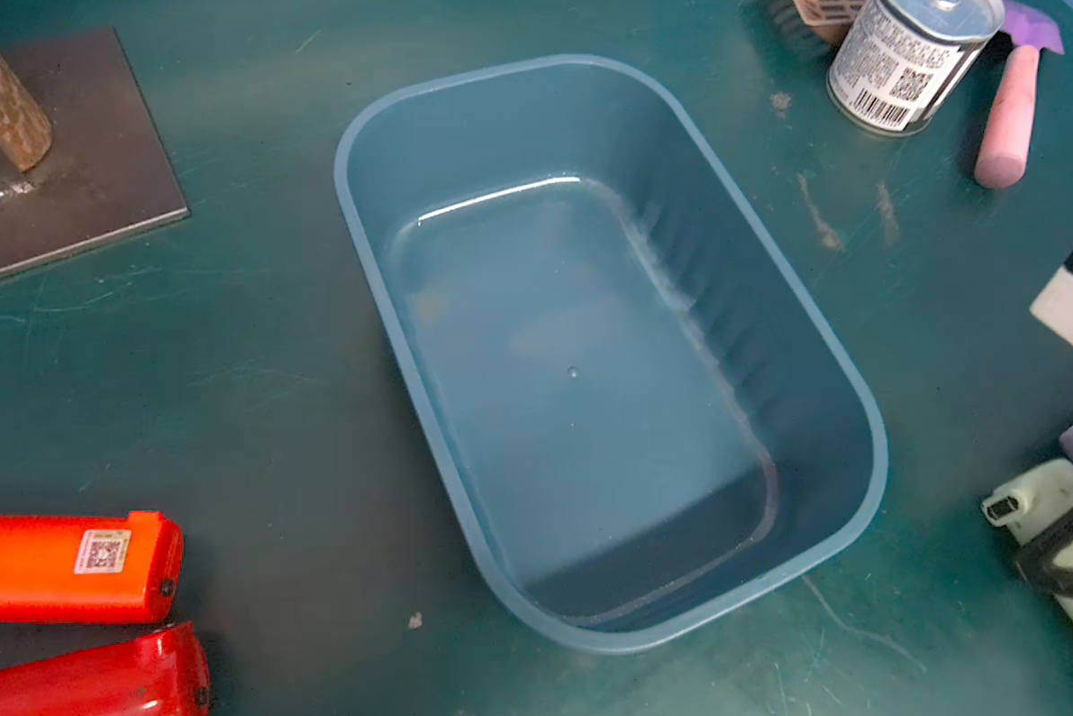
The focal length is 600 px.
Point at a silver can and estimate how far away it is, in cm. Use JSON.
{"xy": [931, 17], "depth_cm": 34.0}
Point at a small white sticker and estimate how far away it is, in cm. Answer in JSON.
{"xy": [102, 558], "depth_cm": 20.9}
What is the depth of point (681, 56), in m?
0.39
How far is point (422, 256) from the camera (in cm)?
30.8
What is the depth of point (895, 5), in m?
0.34
